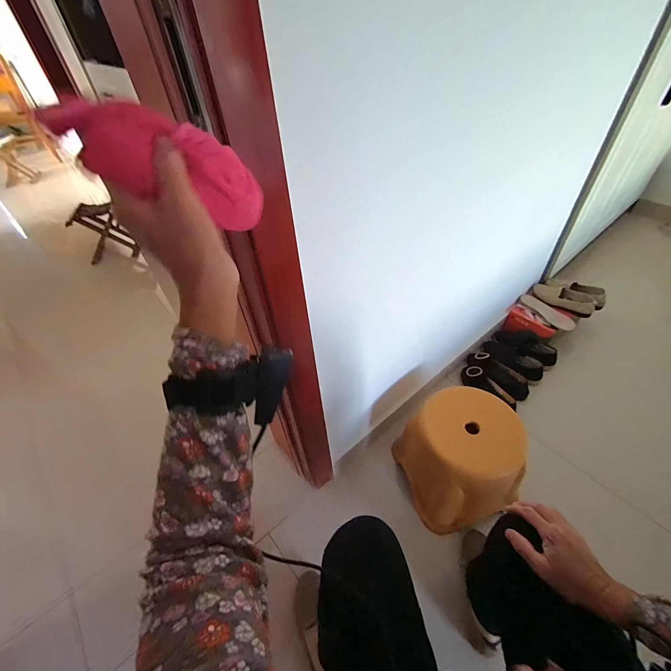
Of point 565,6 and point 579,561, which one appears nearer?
point 579,561

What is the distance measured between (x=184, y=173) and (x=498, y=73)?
1432 millimetres

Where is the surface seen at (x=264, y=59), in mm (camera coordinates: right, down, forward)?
(-66, -260, 312)

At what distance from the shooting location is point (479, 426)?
81.3 cm

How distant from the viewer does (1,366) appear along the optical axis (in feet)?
5.451

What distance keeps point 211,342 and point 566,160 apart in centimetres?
143.0

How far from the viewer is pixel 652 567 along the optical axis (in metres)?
0.881

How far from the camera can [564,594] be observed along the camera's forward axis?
1.241 ft

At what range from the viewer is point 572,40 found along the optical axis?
1.011 m

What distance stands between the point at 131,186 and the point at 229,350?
0.128 metres

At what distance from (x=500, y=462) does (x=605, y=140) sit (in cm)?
111.6

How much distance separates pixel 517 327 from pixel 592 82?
828mm

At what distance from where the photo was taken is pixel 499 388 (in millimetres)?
1161

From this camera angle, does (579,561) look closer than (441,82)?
Yes

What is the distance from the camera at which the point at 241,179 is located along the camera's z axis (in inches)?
10.64

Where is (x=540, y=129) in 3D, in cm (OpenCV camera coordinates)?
(72.4, -72.5, 114.0)

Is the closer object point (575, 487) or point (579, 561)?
point (579, 561)

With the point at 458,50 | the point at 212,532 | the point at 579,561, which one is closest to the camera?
the point at 212,532

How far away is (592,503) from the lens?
0.981 m

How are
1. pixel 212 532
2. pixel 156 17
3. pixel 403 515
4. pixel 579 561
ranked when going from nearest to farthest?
pixel 212 532 < pixel 156 17 < pixel 579 561 < pixel 403 515

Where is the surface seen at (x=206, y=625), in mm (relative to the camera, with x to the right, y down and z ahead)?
(-79, 178, 197)

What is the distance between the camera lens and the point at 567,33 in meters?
1.018

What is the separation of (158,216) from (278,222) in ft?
0.670
